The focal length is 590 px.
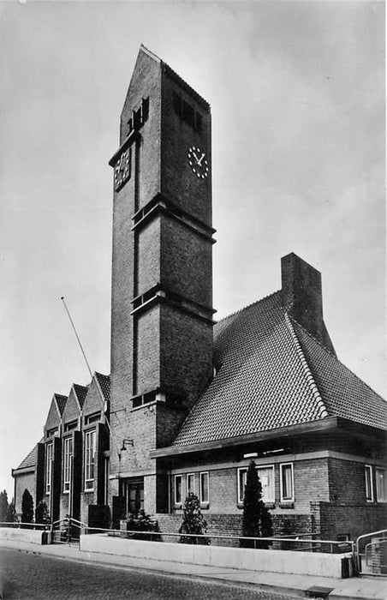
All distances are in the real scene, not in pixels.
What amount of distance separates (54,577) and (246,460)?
6.69 meters

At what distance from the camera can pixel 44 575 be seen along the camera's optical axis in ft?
50.6

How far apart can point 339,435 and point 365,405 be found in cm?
413

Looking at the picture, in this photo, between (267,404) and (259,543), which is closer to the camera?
(259,543)

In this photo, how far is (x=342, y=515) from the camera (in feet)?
52.7

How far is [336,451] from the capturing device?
1656cm

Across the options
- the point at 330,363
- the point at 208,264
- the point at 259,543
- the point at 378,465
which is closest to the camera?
the point at 259,543

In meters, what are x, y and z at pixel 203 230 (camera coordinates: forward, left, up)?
(26.28, -0.44, 3.13)

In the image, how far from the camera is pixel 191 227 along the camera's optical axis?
25.6 metres

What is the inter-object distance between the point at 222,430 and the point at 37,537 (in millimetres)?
9989

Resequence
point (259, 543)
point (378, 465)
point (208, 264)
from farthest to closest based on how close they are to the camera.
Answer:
point (208, 264), point (378, 465), point (259, 543)

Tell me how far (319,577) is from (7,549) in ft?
53.0

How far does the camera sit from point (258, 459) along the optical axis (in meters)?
18.2

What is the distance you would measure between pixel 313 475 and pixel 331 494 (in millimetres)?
704

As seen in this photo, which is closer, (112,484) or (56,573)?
(56,573)

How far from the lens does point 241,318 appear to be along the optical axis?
27.9 meters

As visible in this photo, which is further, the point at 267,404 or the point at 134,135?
the point at 134,135

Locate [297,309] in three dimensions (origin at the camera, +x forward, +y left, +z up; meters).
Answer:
(25.12, -4.45, -0.42)

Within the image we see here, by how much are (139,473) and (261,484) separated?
6.80 metres

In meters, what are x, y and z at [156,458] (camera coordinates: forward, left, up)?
(21.69, 1.38, -5.84)

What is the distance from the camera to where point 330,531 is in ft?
50.3

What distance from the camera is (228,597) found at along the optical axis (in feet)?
37.9

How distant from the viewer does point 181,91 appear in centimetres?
2717
